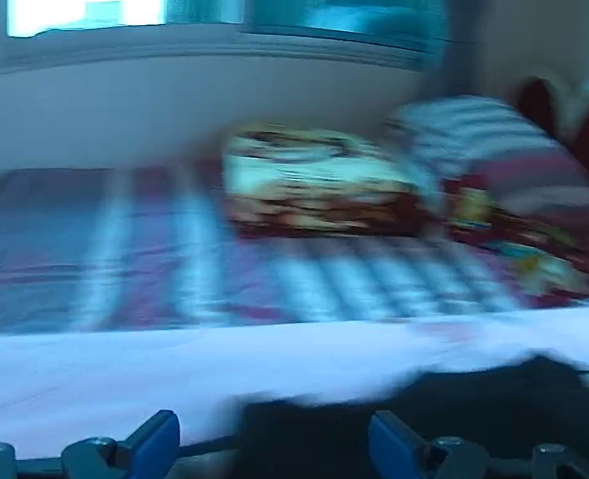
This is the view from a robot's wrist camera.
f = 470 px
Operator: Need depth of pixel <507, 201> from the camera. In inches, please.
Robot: Roughly 46.5in
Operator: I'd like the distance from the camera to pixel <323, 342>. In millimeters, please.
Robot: Roughly 291mm
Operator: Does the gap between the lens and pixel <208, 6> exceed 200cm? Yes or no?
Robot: No
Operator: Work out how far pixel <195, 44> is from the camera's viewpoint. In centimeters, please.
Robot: Roughly 146.1cm
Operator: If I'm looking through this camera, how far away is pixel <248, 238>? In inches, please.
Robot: Roughly 41.6in
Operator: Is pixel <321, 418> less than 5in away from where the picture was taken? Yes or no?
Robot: No
